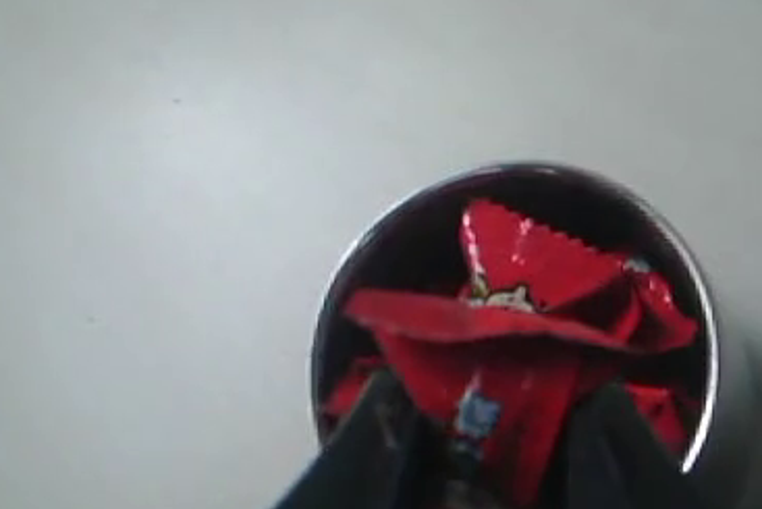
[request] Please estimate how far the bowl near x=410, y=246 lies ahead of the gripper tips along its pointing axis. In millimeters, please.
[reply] around 60 millimeters
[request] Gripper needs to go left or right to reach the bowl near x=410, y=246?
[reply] left
